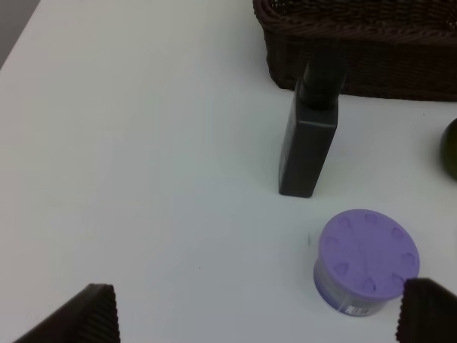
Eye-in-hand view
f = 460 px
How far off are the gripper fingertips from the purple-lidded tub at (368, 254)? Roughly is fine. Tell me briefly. From the end effector fingertips to the purple-lidded tub at (368, 254) it is 24 cm.
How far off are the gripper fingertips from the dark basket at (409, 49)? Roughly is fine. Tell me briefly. From the end effector fingertips to the dark basket at (409, 49) it is 40 cm.
